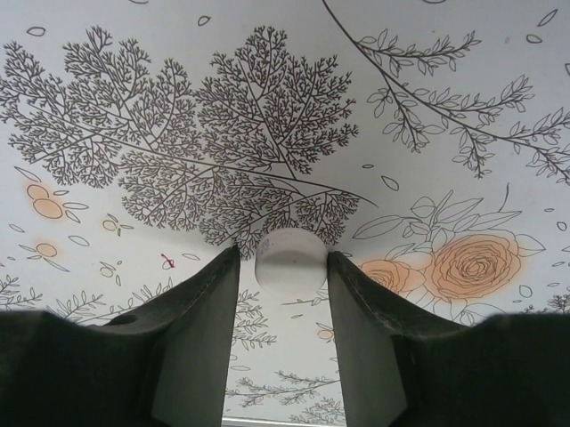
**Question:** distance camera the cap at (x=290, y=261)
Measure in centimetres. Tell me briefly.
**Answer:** About 14.0 cm from the camera.

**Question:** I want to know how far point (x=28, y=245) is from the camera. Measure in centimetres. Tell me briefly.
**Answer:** Somewhere near 15.2 cm.

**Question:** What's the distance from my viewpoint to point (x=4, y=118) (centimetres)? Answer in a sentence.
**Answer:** It's about 11.9 cm away.

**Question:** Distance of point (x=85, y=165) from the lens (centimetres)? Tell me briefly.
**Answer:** About 12.9 cm from the camera.

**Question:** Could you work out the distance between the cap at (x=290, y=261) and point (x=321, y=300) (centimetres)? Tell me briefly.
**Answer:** 3.7 cm

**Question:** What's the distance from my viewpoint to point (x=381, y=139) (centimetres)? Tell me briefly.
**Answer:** Roughly 11.9 cm.

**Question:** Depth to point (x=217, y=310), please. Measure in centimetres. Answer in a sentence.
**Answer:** It's 10.1 cm away.

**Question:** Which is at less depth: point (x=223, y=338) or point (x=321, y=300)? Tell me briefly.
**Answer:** Point (x=223, y=338), I think.

